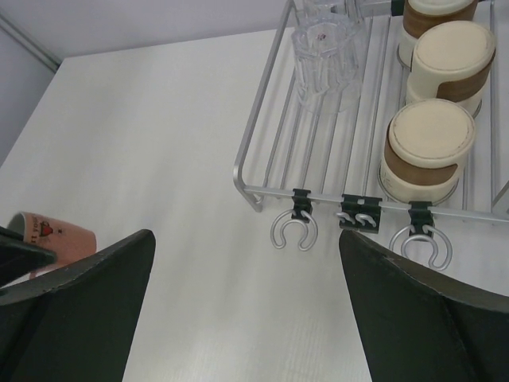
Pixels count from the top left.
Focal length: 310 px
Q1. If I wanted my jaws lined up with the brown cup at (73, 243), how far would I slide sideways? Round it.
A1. 22 cm to the left

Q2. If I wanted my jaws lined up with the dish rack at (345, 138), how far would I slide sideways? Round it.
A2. 13 cm to the right

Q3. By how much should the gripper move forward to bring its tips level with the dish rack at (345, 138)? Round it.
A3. 25 cm

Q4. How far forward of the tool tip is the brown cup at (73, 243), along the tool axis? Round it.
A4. 12 cm

